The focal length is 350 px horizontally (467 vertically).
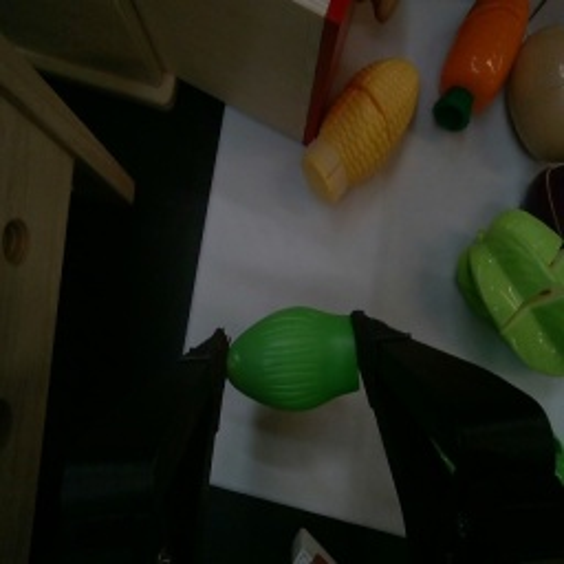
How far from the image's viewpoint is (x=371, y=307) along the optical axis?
0.510ft

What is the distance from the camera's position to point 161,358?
0.151 meters
